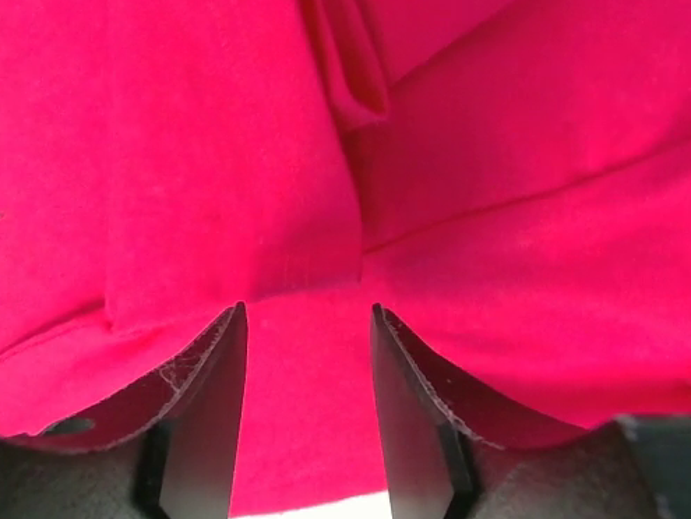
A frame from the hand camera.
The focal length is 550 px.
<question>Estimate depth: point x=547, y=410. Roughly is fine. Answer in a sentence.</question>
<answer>Point x=547, y=410 sits 17 cm from the camera.</answer>
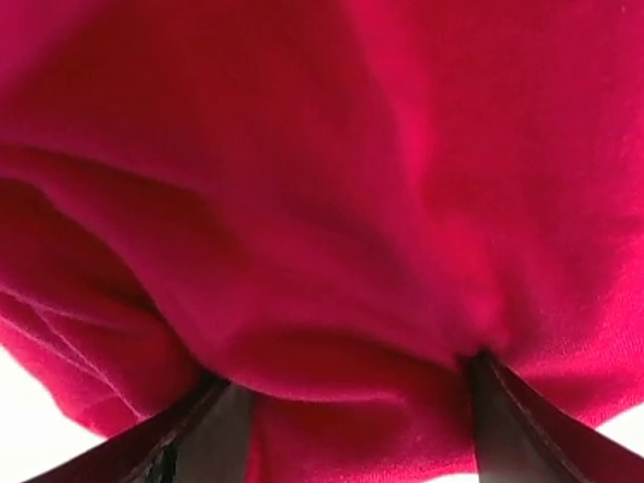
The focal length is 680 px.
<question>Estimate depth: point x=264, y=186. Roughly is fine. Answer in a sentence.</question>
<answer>Point x=264, y=186 sits 12 cm from the camera.</answer>
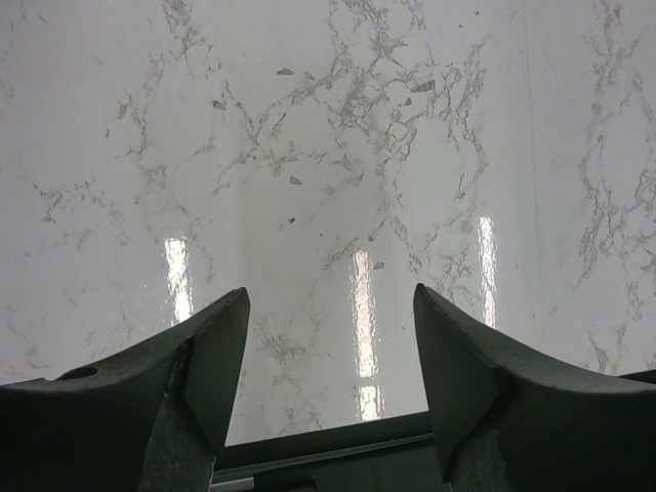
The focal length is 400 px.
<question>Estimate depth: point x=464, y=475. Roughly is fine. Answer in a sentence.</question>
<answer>Point x=464, y=475 sits 9 cm from the camera.</answer>
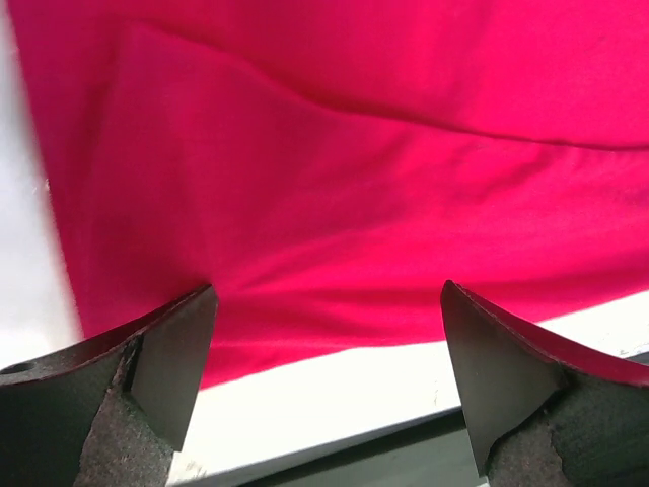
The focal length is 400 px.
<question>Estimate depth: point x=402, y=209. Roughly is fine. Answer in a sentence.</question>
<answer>Point x=402, y=209 sits 17 cm from the camera.</answer>
